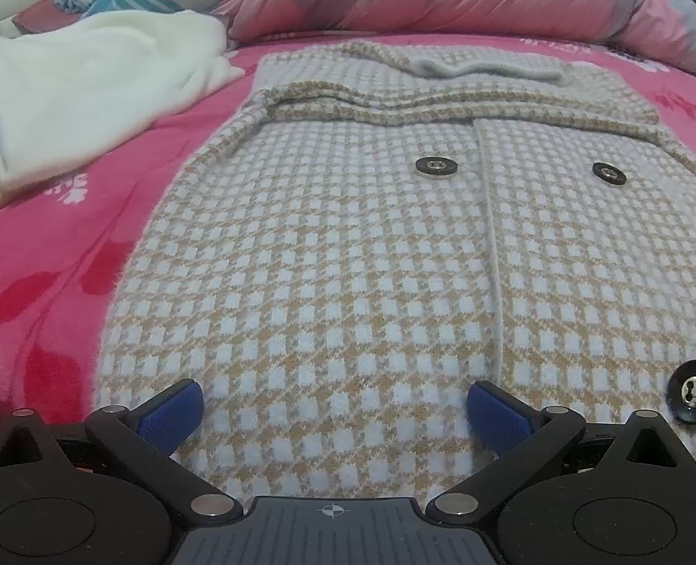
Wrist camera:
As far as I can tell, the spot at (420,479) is 12.8 cm from the camera.
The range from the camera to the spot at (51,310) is 18.5 cm.
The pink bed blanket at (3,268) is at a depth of 20.9 cm.
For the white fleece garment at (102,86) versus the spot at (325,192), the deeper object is the white fleece garment at (102,86).
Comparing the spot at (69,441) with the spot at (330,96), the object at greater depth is the spot at (330,96).
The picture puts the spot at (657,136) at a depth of 29.7 cm.
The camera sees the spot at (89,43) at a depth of 39.1 cm.
